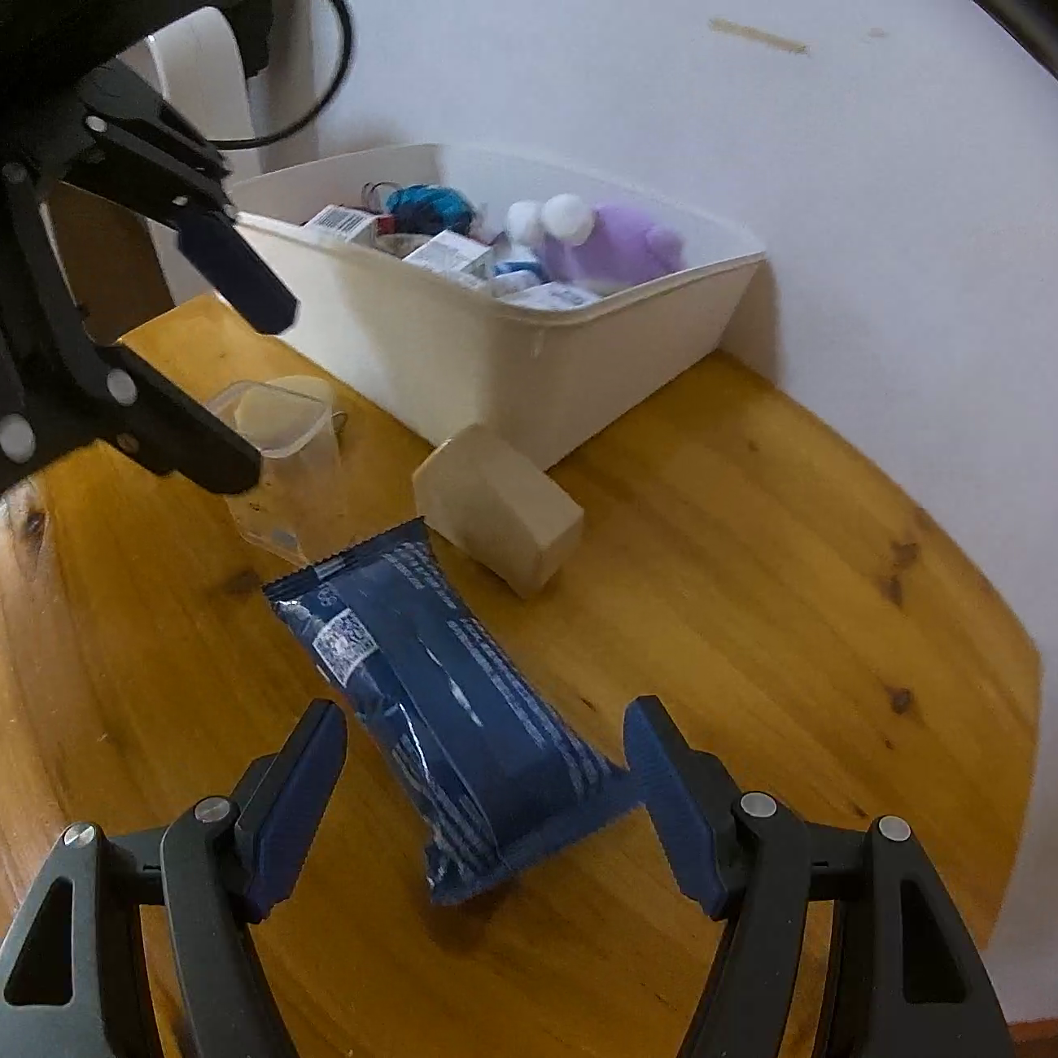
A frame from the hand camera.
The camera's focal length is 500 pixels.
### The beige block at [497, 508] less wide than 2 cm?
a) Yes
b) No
b

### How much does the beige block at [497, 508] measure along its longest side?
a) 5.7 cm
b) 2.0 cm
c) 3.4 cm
a

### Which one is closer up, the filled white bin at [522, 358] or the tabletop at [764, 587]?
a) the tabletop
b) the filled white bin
b

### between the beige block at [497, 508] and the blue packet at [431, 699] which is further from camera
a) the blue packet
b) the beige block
b

